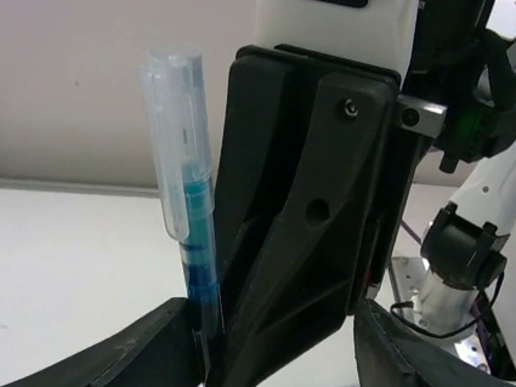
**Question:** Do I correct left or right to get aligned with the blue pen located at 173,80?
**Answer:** left

